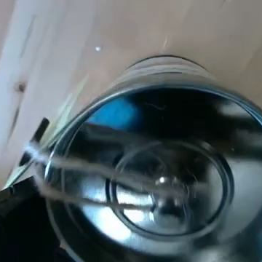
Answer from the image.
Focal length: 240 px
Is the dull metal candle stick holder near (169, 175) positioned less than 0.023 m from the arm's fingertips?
no
